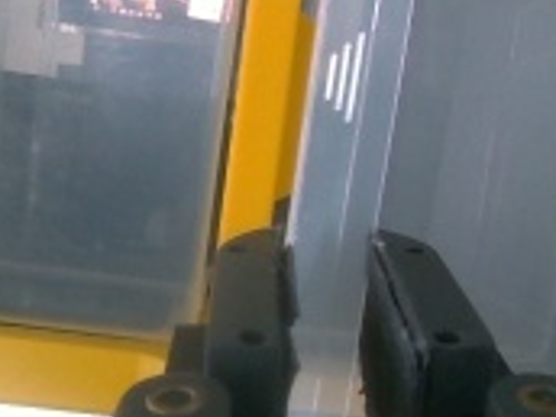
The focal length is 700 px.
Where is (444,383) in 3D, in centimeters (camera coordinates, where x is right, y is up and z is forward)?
(1.7, -1.8, 7.3)

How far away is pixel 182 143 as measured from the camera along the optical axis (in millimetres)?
161

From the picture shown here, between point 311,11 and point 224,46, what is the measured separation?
21 millimetres

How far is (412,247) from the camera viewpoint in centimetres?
9.8

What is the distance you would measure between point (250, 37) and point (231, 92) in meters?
0.013

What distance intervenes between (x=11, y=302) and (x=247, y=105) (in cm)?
7.0

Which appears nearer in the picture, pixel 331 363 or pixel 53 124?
pixel 331 363

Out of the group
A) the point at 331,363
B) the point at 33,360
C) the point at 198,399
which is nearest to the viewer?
the point at 198,399

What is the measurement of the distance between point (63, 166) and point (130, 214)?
19 mm

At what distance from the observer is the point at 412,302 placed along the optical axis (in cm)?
8.2

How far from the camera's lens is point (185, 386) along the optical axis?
0.070 m

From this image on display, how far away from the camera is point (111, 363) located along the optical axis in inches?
6.04

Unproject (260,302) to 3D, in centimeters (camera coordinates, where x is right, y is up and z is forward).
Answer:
(-0.2, -1.1, 8.2)

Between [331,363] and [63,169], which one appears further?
[63,169]

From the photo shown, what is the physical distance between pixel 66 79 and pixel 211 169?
0.039 meters

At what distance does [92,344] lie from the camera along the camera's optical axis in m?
0.155

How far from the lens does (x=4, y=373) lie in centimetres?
15.1

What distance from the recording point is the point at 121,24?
0.159m

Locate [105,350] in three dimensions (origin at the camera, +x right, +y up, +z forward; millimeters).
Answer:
(-39, -32, 153)

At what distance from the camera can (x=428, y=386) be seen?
0.239 ft

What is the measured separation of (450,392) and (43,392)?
0.108 metres

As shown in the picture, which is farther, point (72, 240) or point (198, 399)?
point (72, 240)

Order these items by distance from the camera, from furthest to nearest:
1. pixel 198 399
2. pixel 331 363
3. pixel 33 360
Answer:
pixel 33 360 → pixel 331 363 → pixel 198 399
